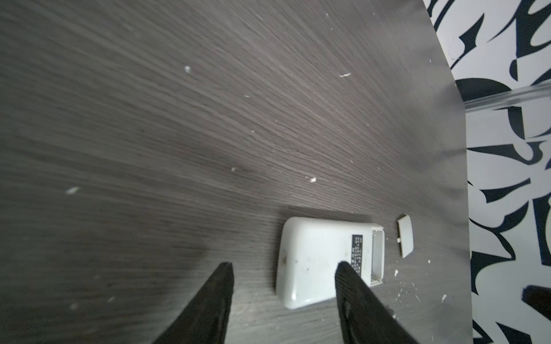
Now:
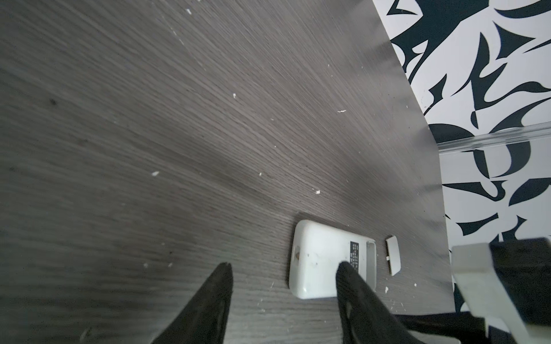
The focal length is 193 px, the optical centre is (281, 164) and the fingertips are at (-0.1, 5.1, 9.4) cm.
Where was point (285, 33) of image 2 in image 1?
out of view
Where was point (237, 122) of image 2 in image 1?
[195, 105]
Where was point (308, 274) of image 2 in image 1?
[298, 281]
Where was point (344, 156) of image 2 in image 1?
[348, 131]
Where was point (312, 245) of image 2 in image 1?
[302, 249]
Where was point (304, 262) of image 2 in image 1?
[292, 269]
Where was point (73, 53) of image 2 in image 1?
out of view
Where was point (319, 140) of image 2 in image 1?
[314, 116]
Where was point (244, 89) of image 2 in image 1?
[203, 59]
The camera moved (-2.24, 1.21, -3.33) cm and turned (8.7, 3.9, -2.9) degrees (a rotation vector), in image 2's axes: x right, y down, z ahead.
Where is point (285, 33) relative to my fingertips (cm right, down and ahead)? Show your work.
In image 1: out of view, so can't triangulate
Depth ≈ 19.5 cm
Right of the camera ≈ 0.3 cm
Down from the camera ≈ -12.4 cm
Offset = (right, down, depth) - fingertips = (0.3, -12.4, 19.5) - (-0.1, 5.1, 9.4) = (0.4, -17.5, 10.1) cm
Between the fingers? no
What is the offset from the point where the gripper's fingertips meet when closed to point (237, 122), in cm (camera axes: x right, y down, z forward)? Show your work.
In image 1: (195, 105)
Lens distortion: small
Without the rotation = (195, 105) rotated by (-8.7, -3.9, 2.9) degrees = (185, 130)
Disparity in x = 185 - 237 = -52 px
Pixels from centre = 185 - 281 = -96 px
Depth = (focal length · move right - pixels from centre · move ahead) / disparity = (193 · (-2.24) - (-96) · (-3.33)) / (-52) = (-432.32 - 319.68) / (-52) = -752 / (-52) = 14.5 cm
Right of the camera ≈ -3.3 cm
Down from the camera ≈ -3.0 cm
Offset = (right, down, depth) - fingertips = (-3.3, -3.0, 14.5) - (-0.1, 5.1, 9.4) = (-3.2, -8.1, 5.1) cm
Between the fingers? no
